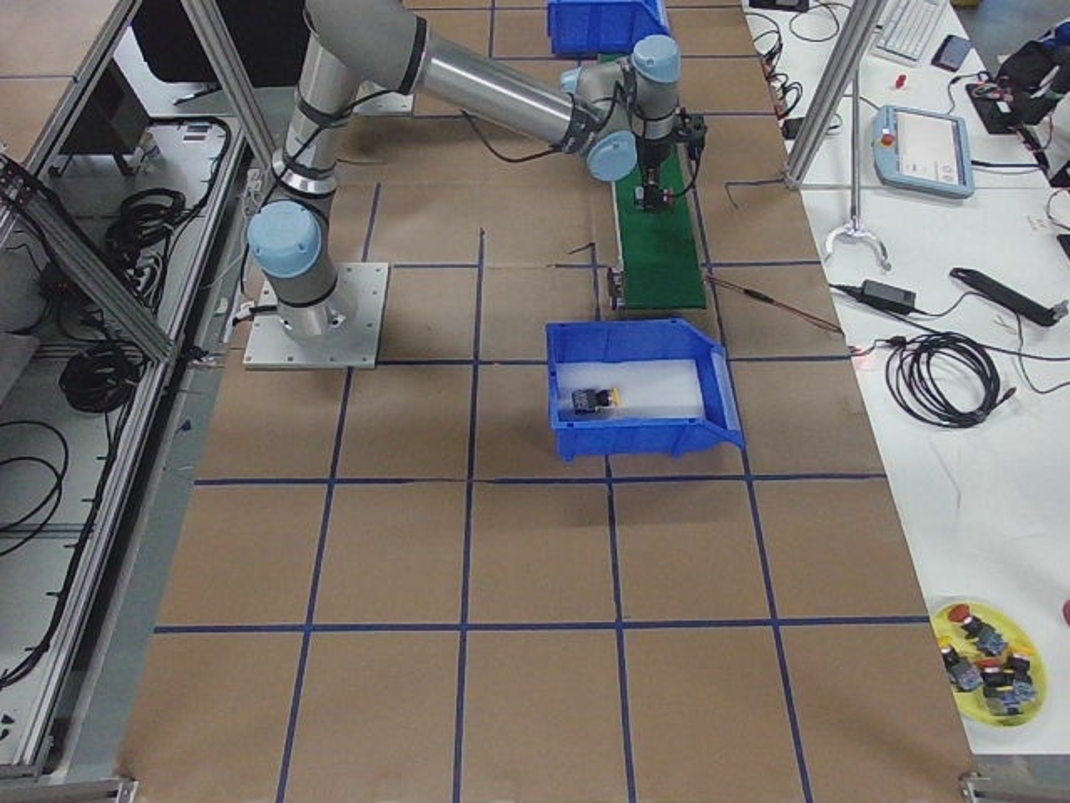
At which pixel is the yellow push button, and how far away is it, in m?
(584, 400), 1.073 m
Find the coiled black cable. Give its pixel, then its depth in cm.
(948, 378), 123.8 cm
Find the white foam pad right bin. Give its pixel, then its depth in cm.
(649, 390), 111.2 cm
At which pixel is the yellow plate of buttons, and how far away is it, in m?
(995, 658), 0.959 m
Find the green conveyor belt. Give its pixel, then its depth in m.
(659, 250), 1.233 m
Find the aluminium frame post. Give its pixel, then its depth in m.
(858, 32), 1.097 m
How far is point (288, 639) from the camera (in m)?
0.937
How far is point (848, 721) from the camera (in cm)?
87.3
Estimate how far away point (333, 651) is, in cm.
92.9
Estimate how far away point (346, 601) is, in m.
0.966
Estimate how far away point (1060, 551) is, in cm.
106.3
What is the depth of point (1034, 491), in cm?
111.9
